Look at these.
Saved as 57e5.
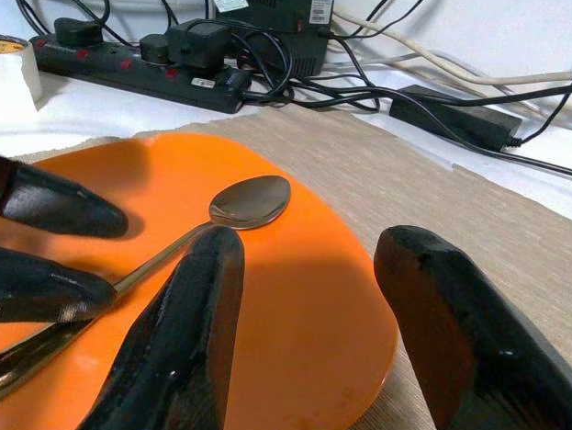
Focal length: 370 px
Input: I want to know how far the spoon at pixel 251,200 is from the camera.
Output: 22.9 centimetres.
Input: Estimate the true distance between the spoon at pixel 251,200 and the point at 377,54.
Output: 36.5 centimetres.
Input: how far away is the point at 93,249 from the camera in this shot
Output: 18.7 centimetres.
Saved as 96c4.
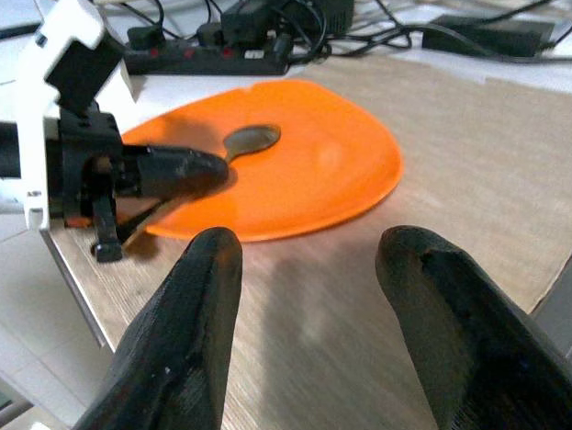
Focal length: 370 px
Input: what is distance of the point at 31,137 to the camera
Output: 15.9 centimetres.
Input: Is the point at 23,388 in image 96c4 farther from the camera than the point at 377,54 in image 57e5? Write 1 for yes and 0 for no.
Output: 1
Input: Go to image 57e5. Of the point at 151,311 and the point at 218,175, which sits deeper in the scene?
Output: The point at 218,175.
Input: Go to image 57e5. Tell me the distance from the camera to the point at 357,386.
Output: 13.8 centimetres.
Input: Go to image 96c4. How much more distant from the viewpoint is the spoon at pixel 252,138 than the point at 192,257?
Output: 22.1 centimetres.
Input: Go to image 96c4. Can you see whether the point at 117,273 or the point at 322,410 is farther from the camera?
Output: The point at 117,273.
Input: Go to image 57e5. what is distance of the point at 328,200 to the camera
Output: 26.3 centimetres.
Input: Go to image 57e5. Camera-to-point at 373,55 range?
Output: 49.6 centimetres.
